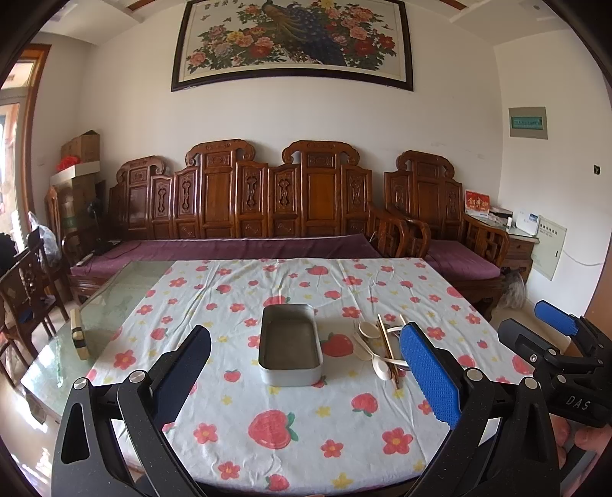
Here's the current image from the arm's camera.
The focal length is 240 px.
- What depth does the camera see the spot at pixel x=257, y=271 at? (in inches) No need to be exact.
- ~33 inches
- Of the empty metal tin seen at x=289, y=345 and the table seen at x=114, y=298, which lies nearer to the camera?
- The empty metal tin
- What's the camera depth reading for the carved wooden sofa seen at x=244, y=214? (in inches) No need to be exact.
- ~60 inches
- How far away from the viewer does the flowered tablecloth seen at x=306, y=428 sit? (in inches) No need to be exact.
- ~13 inches
